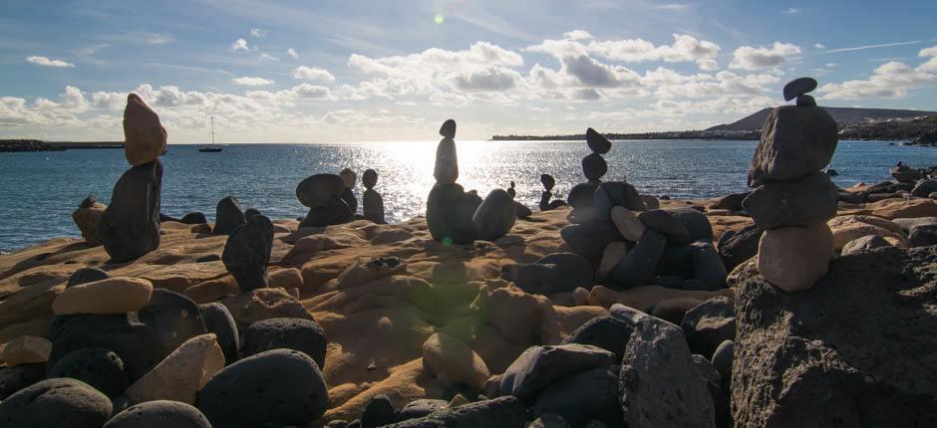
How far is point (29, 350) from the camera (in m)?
4.422
